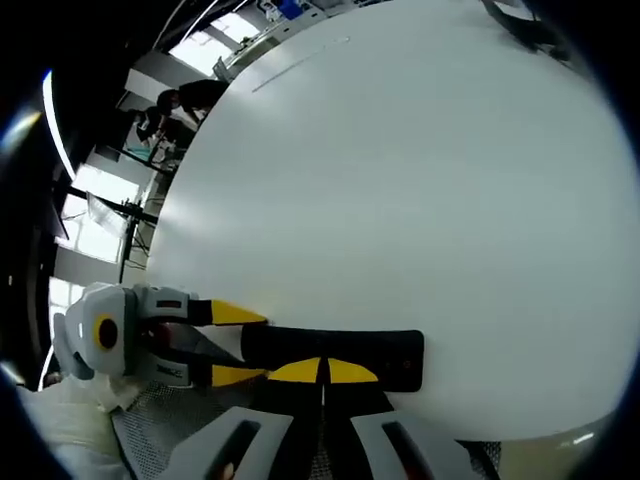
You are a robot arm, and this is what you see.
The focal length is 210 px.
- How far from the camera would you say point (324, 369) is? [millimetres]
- Around 98 mm
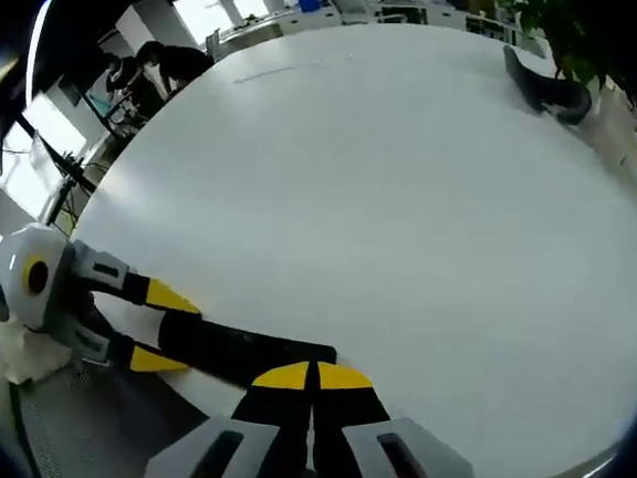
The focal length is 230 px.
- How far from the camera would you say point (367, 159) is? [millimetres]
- Around 210 mm
